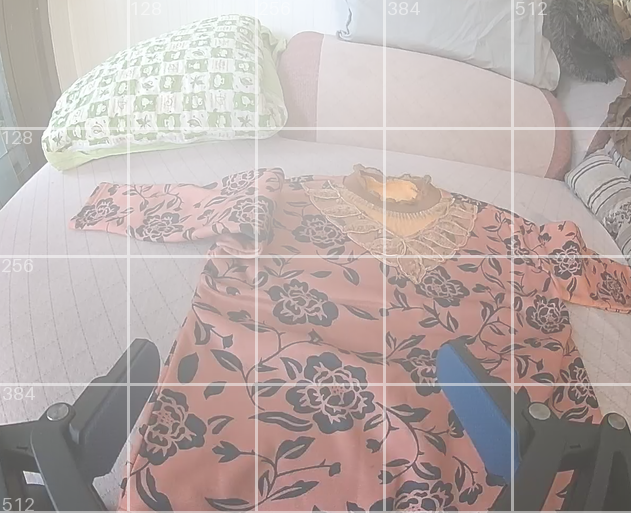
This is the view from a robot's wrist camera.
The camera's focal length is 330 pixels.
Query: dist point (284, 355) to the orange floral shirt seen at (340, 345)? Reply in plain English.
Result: My estimate is 0.057 meters.
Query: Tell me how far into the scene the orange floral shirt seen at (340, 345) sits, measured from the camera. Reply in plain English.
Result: That's 0.314 meters.
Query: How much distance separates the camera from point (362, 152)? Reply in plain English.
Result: It's 0.660 meters away.
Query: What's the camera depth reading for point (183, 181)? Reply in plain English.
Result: 0.527 meters.
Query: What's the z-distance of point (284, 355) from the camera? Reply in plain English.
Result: Around 0.293 meters.
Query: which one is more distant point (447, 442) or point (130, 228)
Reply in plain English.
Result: That would be point (130, 228).
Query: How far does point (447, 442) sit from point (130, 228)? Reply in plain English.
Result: Approximately 0.480 meters.
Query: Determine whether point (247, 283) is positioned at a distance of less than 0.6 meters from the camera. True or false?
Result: true
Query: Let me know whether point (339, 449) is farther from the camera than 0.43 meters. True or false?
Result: false
